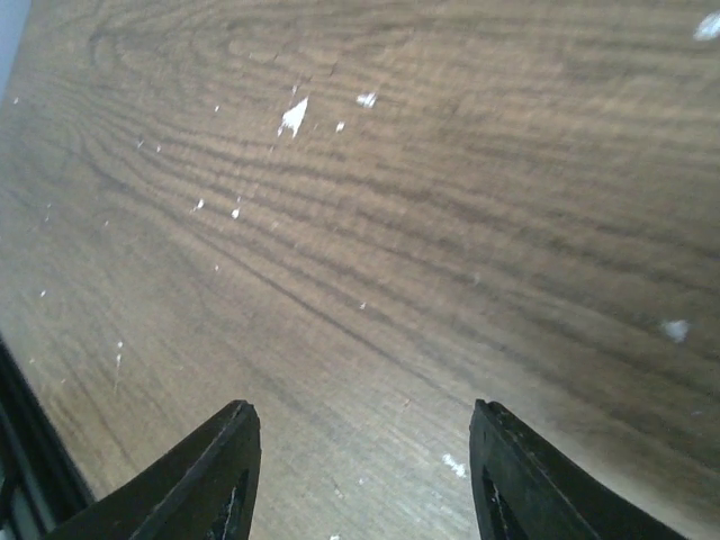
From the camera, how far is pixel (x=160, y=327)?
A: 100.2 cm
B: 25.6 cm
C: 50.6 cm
B
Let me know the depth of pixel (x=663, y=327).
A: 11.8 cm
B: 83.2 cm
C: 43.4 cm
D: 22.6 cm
A
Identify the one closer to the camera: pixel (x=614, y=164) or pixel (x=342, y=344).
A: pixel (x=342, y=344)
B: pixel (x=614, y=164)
B
